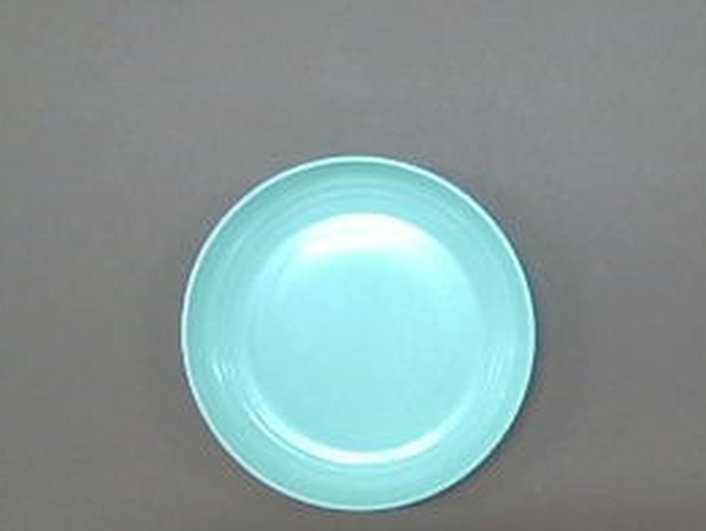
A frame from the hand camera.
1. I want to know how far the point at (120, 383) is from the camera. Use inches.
24.7 in or so.
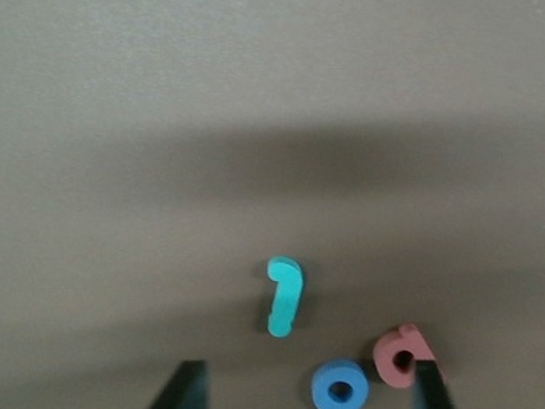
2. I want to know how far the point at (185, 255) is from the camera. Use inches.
9.0 in or so.
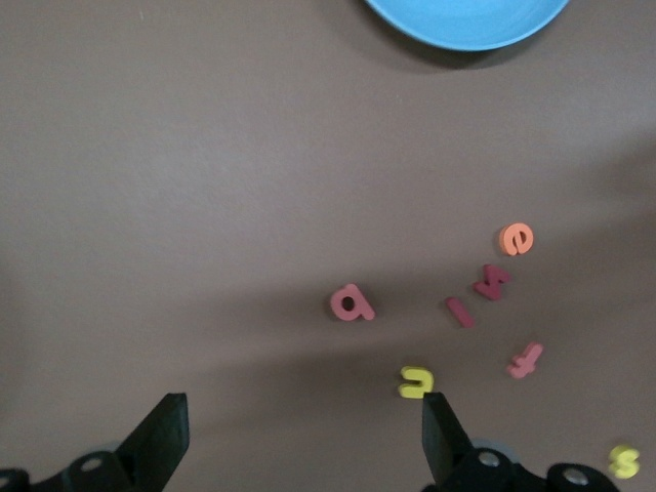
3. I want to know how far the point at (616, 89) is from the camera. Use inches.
12.8 in or so.
